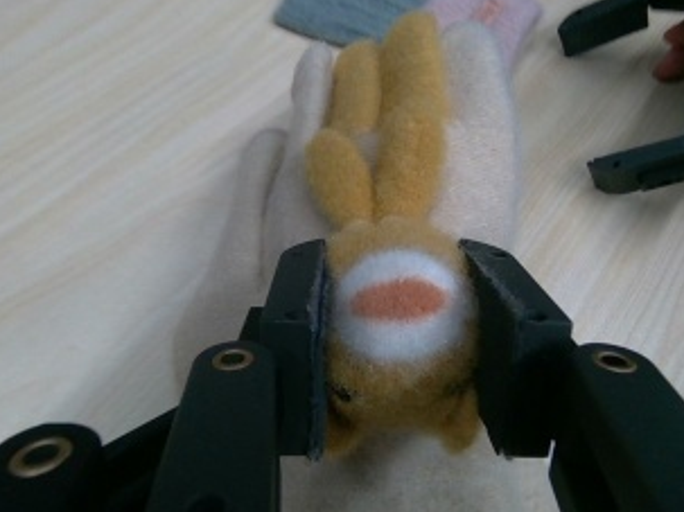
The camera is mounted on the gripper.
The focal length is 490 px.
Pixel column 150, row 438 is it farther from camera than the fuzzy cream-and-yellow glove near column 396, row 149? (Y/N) N.
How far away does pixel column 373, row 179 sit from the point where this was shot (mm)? 118 mm.
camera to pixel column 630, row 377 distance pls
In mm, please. 65 mm.
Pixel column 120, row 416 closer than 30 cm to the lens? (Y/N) Y.
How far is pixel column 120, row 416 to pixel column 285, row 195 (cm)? 9 cm.
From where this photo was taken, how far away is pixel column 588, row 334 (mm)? 197 mm.
